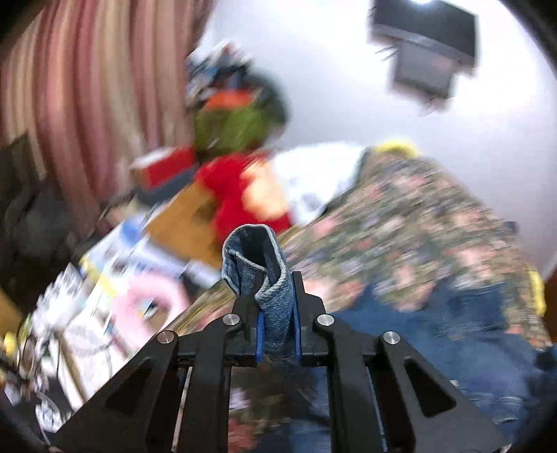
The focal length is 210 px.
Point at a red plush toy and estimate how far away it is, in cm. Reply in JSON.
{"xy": [242, 183], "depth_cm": 46.1}
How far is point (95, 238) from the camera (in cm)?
62.1
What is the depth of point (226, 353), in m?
0.064
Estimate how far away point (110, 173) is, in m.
1.028
